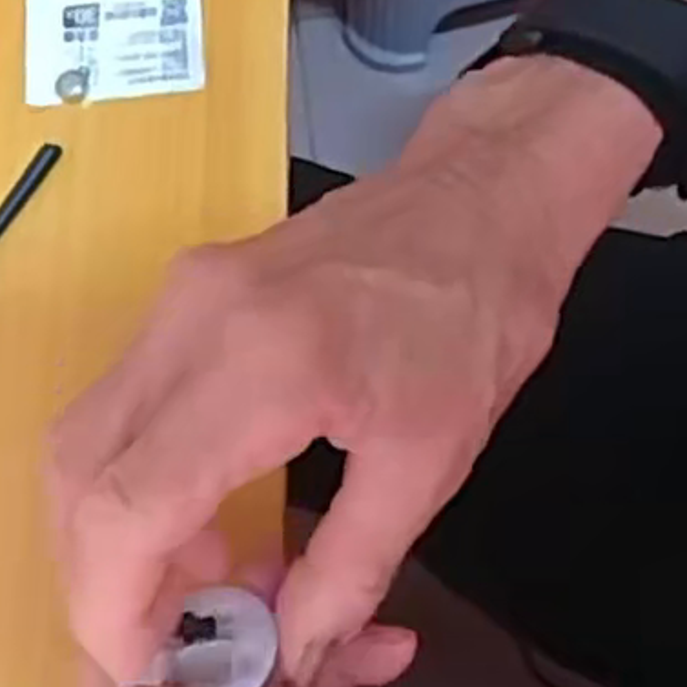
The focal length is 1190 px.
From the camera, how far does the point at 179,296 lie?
246mm

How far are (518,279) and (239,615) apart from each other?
0.099m

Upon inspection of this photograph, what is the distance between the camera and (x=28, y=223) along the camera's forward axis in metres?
0.369

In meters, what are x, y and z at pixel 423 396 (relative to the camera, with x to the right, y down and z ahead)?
(0.017, 0.011, 0.250)

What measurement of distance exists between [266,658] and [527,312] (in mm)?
95

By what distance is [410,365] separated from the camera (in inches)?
9.70

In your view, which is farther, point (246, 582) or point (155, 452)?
point (246, 582)

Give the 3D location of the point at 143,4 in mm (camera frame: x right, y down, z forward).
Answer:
(-68, -115, 398)

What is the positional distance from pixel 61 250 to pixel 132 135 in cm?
4.5

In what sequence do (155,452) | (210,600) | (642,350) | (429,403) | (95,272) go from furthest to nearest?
(642,350) → (95,272) → (210,600) → (429,403) → (155,452)

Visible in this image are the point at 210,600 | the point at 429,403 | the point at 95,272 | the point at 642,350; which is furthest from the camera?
the point at 642,350

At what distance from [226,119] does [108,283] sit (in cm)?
6.7

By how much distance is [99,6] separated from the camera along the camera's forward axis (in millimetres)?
397

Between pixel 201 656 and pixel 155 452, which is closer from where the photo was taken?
pixel 155 452

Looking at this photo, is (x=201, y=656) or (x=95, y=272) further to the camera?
(x=95, y=272)

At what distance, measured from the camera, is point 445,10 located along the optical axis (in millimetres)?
905

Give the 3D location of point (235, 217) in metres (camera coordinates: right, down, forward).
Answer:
(-0.034, -0.040, 0.378)

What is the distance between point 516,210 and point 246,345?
69mm

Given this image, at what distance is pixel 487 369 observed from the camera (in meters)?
0.255

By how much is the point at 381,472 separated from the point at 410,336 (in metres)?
0.031

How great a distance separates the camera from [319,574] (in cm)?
26.1

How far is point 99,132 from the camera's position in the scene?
0.380 meters

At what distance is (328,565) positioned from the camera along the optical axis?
26.0 cm
